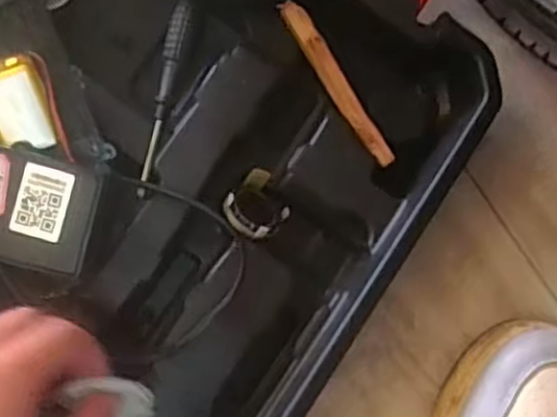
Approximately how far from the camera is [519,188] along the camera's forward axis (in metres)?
0.464

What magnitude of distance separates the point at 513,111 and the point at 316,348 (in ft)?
0.647

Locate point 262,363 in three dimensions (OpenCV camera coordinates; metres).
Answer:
(-0.010, 0.090, 0.424)

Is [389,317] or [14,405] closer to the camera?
[14,405]

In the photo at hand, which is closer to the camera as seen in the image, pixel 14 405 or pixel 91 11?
pixel 14 405

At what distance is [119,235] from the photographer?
39.4cm

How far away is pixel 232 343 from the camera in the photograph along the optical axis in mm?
398

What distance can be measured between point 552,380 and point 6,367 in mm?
284

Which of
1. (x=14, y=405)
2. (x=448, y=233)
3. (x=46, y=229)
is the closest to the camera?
(x=14, y=405)

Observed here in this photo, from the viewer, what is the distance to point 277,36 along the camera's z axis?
421mm

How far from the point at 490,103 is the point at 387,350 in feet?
0.515

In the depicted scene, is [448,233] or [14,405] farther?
[448,233]

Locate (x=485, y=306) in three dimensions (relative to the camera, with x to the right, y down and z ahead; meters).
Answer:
(0.128, 0.061, 0.459)

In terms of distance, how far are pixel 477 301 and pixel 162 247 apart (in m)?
0.200

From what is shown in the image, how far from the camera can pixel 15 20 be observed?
384 millimetres

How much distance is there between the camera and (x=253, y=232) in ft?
1.336

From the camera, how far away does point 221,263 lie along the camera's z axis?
0.404 m

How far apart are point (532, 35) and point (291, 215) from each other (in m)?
0.172

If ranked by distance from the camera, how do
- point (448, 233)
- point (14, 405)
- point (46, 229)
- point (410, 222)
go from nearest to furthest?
point (14, 405) → point (46, 229) → point (410, 222) → point (448, 233)

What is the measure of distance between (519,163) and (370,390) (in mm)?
169

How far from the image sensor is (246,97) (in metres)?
0.410

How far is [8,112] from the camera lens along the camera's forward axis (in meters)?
0.380

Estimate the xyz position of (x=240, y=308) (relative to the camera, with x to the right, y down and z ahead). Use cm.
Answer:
(-2.1, 5.5, 40.1)
